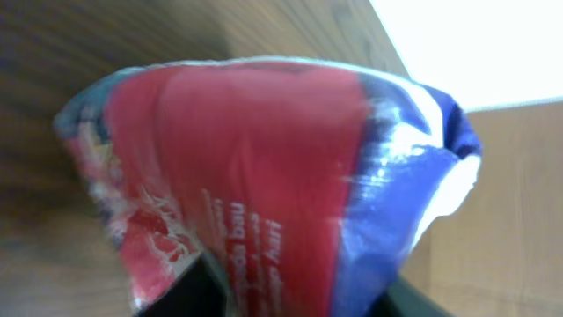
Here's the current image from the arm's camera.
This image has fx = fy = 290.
Q1. What distance separates the point at (x=197, y=283) from the camera?
A1. roughly 6.5 cm

Q2. Determine the distance from the point at (x=267, y=151) to the point at (x=197, y=283).
A2. roughly 3.5 cm

Q3. What's the spatial distance between the point at (x=127, y=287) and the point at (x=534, y=22)?
A3. roughly 58.6 cm

Q4. Give me the difference in range between the point at (x=534, y=22) and the point at (x=267, y=151), the first being farther.
A4. roughly 35.3 cm

Q5. Estimate how far from the lens the point at (x=405, y=54) is.
A5. roughly 51.4 cm

